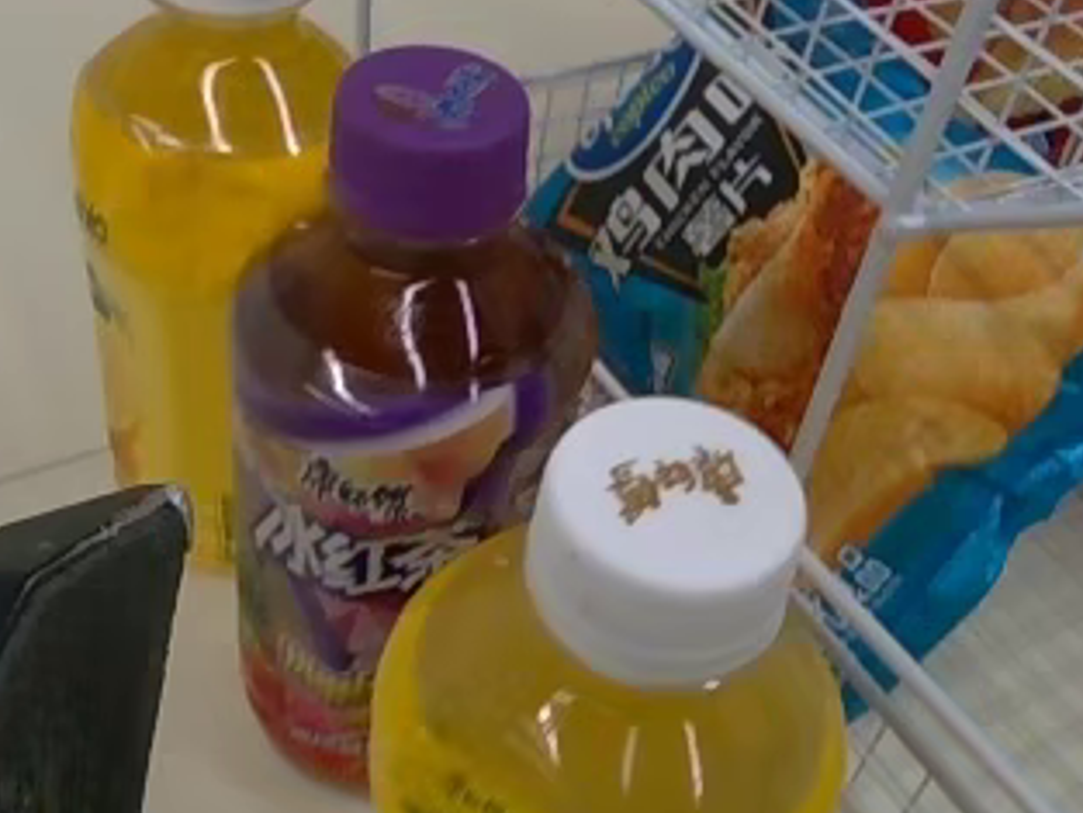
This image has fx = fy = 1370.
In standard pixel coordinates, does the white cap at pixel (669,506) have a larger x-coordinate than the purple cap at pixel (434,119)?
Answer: yes
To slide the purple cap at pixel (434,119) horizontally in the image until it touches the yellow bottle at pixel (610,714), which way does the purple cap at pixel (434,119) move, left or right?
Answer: right
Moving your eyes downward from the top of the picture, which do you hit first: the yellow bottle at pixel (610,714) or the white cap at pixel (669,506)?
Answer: the white cap
